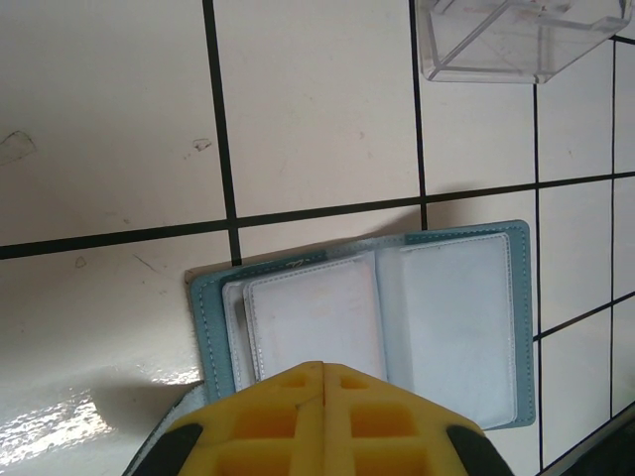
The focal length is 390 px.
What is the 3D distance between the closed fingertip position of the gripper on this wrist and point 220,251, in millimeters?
72

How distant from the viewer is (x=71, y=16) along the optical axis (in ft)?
0.393

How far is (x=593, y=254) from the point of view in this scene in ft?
0.947

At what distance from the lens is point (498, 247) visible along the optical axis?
0.182 metres

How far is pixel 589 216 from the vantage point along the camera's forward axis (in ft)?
0.925

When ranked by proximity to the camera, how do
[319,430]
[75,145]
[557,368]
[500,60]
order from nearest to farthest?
[319,430] → [75,145] → [500,60] → [557,368]

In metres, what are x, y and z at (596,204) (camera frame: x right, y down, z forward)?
(0.207, -0.026, 0.286)

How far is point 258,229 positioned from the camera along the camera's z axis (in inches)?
6.11

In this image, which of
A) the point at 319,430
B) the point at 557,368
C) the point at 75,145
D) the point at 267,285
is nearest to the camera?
the point at 319,430

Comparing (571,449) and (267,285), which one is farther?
(571,449)

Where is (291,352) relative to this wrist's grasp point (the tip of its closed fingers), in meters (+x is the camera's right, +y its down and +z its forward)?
(-0.011, 0.010, 0.060)

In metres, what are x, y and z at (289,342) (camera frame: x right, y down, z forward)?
(-0.010, 0.040, 0.153)

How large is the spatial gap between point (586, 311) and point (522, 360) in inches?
5.64

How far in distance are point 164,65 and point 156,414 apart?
12.3cm

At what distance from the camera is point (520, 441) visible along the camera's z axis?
0.257 metres

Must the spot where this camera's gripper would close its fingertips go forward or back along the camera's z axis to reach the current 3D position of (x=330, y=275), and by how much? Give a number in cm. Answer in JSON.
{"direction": "forward", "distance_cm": 6.7}

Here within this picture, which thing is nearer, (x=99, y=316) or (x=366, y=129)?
(x=99, y=316)

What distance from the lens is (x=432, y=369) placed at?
0.182 meters

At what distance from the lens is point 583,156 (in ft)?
0.894

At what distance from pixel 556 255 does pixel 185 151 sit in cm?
24.6

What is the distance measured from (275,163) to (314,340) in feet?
0.239

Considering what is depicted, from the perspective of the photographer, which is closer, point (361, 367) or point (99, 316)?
point (99, 316)

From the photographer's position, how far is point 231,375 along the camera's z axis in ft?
0.482

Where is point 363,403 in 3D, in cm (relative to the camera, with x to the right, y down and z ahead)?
(0.9, 3.0, 7.2)

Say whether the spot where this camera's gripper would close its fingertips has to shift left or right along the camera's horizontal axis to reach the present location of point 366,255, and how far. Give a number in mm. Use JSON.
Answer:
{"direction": "right", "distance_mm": 21}

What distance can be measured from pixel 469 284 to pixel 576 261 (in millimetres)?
149

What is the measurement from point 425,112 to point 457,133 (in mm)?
26
